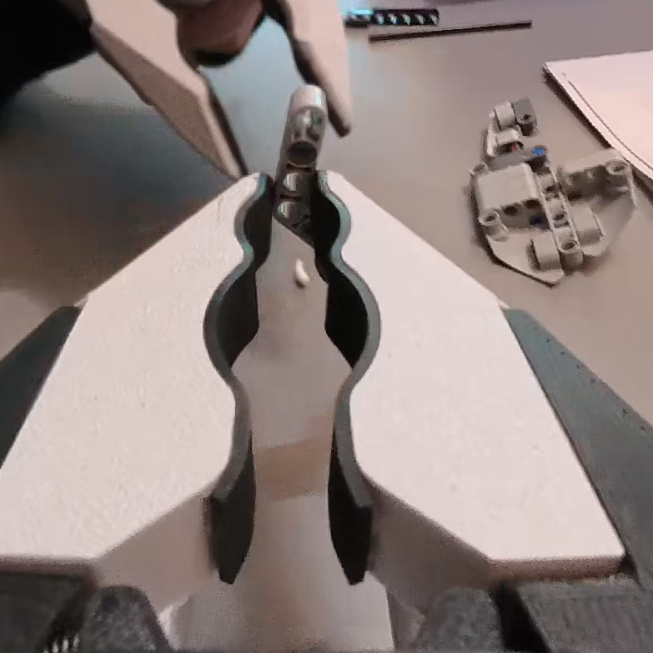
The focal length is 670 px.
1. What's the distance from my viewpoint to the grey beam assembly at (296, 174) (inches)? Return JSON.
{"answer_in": 5.3}
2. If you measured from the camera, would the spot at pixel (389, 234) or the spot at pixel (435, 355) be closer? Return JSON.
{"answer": "spot at pixel (435, 355)"}
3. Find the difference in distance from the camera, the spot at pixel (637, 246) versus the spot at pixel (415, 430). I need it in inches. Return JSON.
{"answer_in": 7.0}
